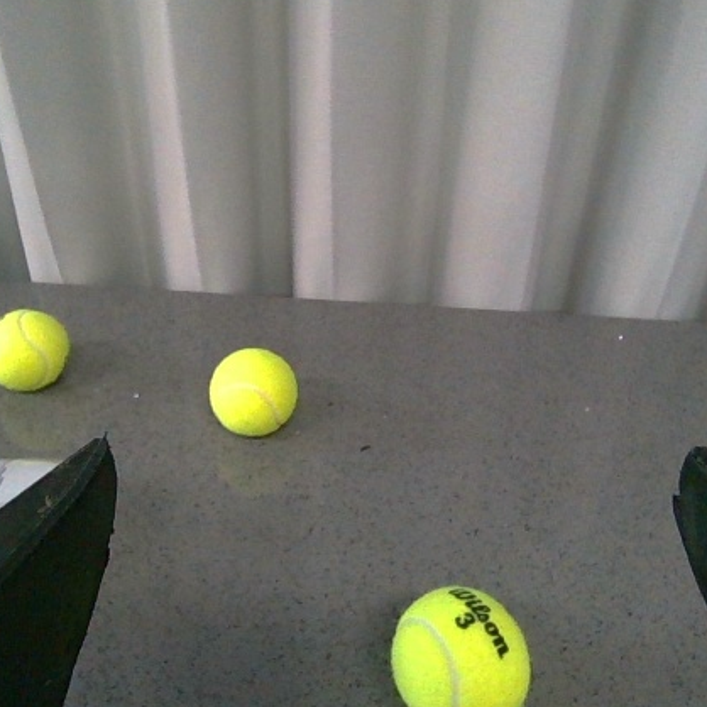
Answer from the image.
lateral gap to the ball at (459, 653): 0.051 m to the right
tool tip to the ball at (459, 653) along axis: 0.114 m
